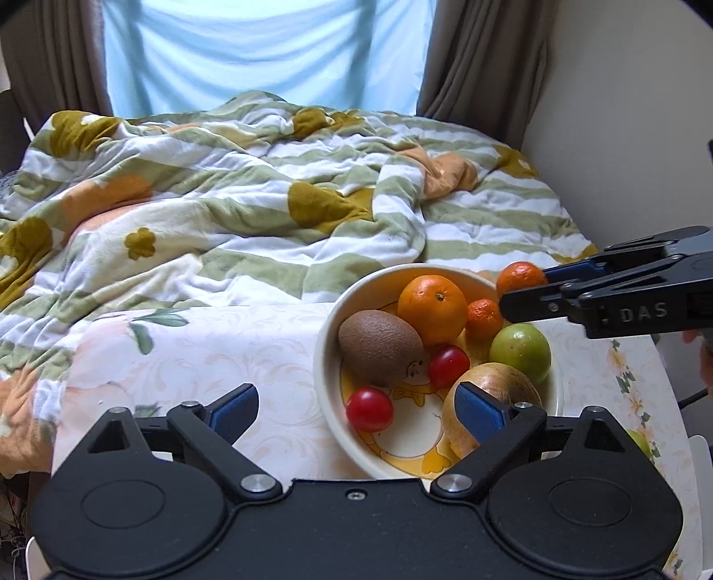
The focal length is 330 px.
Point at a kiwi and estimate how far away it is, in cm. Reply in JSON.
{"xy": [379, 345], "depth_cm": 22.3}
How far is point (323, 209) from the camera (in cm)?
59.8
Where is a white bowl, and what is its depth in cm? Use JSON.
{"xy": [395, 453], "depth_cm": 21.4}
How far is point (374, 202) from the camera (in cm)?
60.9
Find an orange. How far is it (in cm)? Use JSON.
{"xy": [432, 303], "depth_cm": 24.2}
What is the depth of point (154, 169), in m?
0.592
